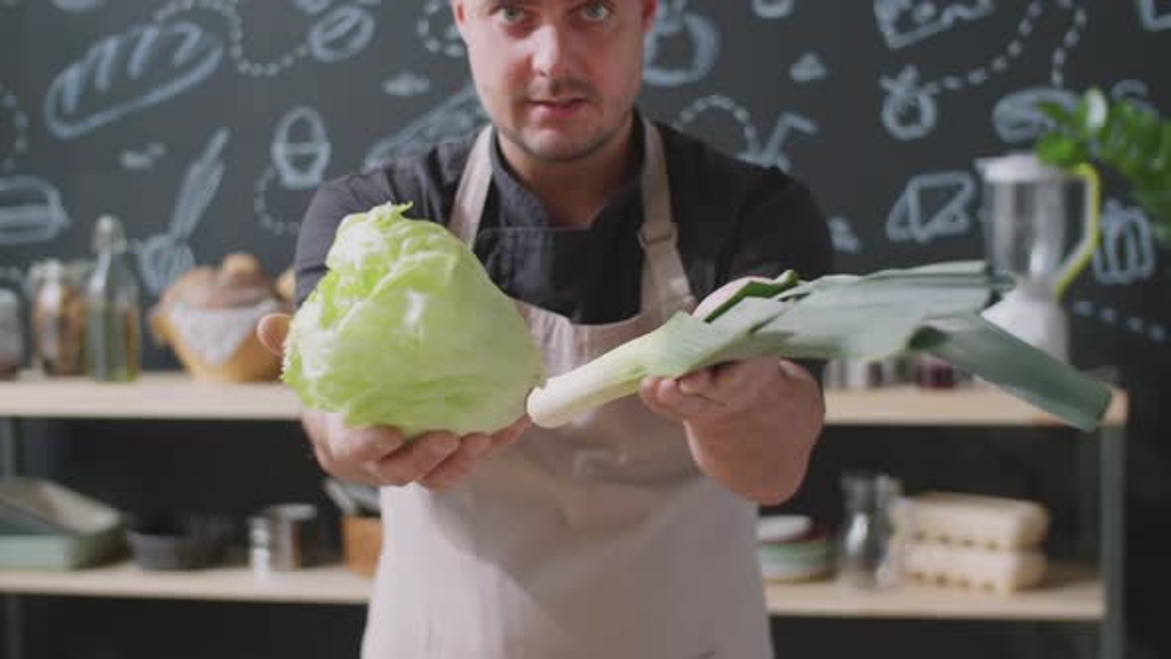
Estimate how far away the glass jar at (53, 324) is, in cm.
300.0
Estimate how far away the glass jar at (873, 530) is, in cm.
268.6
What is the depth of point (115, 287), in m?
2.939
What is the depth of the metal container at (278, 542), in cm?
293.0
